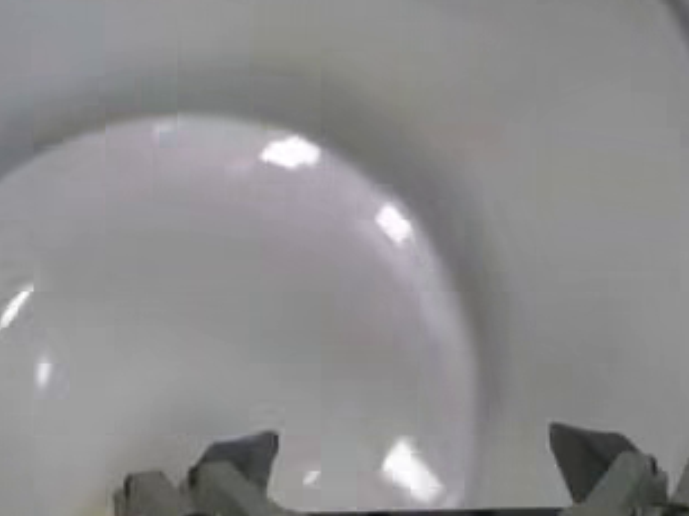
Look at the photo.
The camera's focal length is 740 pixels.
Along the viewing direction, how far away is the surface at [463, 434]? 16.9 in
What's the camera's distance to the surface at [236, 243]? 16.8 in
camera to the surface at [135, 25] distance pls 16.9 in
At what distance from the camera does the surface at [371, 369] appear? 17.2 in
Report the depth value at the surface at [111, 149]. 15.8 in
